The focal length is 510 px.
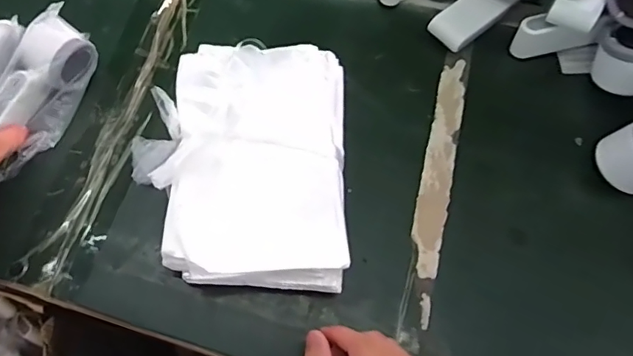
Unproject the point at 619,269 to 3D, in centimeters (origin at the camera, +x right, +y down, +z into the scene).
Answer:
(26.0, 7.9, 49.4)

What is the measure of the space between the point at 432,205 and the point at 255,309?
189 mm

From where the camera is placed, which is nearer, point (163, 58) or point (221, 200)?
point (221, 200)

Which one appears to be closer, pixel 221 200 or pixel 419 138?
pixel 221 200

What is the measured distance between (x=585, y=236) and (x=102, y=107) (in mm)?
478

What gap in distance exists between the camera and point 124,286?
43.7 centimetres

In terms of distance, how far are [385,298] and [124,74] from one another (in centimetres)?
34.7

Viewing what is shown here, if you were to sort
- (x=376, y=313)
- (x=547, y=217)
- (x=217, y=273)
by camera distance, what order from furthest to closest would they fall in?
(x=547, y=217)
(x=376, y=313)
(x=217, y=273)

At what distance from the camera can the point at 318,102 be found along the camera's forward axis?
476mm

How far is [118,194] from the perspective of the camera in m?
0.467

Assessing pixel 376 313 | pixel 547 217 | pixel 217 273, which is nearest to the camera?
pixel 217 273

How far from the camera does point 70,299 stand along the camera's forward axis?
431 millimetres

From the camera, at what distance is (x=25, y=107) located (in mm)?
469

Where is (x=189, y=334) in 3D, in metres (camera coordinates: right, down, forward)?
(-0.110, 0.135, 0.431)

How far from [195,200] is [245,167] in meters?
0.050

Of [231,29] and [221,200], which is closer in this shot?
[221,200]

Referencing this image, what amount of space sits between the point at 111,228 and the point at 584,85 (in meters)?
0.486

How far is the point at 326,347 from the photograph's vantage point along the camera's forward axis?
39.3 cm

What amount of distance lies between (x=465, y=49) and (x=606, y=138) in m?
0.152

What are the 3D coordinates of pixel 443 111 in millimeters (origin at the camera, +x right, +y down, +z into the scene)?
(123, -67, 530)

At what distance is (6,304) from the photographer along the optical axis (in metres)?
0.804

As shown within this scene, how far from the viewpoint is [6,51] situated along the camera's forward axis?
0.453 metres

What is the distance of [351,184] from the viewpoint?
49.8cm
